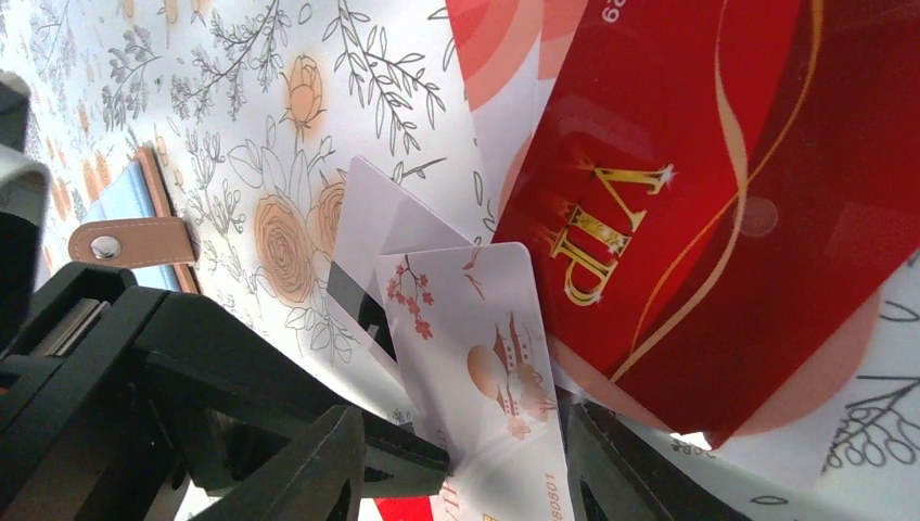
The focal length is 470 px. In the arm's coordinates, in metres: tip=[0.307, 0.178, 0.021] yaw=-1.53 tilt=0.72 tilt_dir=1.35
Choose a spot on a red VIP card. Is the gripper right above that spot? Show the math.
Red VIP card: pixel (711, 214)
Where the gripper would land: (510, 402)
Gap right in the picture ≈ 0.036 m
Gap up in the picture ≈ 0.046 m
Picture right, in the arm's axes = (cos(yaw), sin(yaw)) = (cos(-1.53), sin(-1.53)) = (0.041, -0.999)
Picture up, in the arm's axes = (-sin(yaw), cos(yaw)) = (0.999, 0.041)
Move = gap right × picture right + gap up × picture up = 0.036 × (0.041, -0.999) + 0.046 × (0.999, 0.041) = (0.047, -0.034) m
Target = tip + move = (0.307, 0.178) + (0.047, -0.034) = (0.354, 0.144) m
Distance to move = √(0.047² + (-0.034)²) = 0.058 m
Lined up (within 0.02 m)? 0.058 ≥ 0.02, so no
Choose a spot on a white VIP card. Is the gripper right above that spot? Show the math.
White VIP card: pixel (461, 306)
Where the gripper would land: (510, 402)
Gap right in the picture ≈ -0.014 m
Gap up in the picture ≈ 0.020 m
Picture right, in the arm's axes = (cos(yaw), sin(yaw)) = (cos(-1.53), sin(-1.53)) = (0.041, -0.999)
Picture up, in the arm's axes = (-sin(yaw), cos(yaw)) = (0.999, 0.041)
Move = gap right × picture right + gap up × picture up = -0.014 × (0.041, -0.999) + 0.020 × (0.999, 0.041) = (0.019, 0.015) m
Target = tip + move = (0.307, 0.178) + (0.019, 0.015) = (0.326, 0.193) m
Distance to move = √(0.019² + 0.015²) = 0.024 m
Lined up (within 0.02 m)? 0.024 ≥ 0.02, so no
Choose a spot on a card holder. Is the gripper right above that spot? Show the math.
Card holder: pixel (132, 238)
Where the gripper would land: (510, 402)
Gap right in the picture ≈ -0.177 m
Gap up in the picture ≈ 0.019 m
Picture right, in the arm's axes = (cos(yaw), sin(yaw)) = (cos(-1.53), sin(-1.53)) = (0.041, -0.999)
Picture up, in the arm's axes = (-sin(yaw), cos(yaw)) = (0.999, 0.041)
Move = gap right × picture right + gap up × picture up = -0.177 × (0.041, -0.999) + 0.019 × (0.999, 0.041) = (0.012, 0.178) m
Target = tip + move = (0.307, 0.178) + (0.012, 0.178) = (0.319, 0.356) m
Distance to move = √(0.012² + 0.178²) = 0.178 m
Lined up (within 0.02 m)? 0.178 ≥ 0.02, so no
